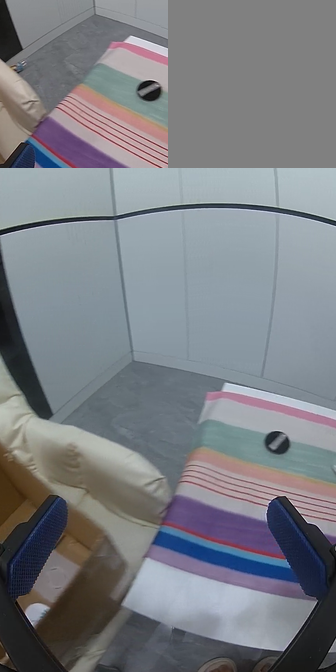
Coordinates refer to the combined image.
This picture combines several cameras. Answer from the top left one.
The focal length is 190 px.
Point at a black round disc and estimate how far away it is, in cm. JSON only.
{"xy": [148, 90], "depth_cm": 40.4}
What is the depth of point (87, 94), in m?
0.418
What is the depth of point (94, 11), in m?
1.610
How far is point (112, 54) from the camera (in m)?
0.509
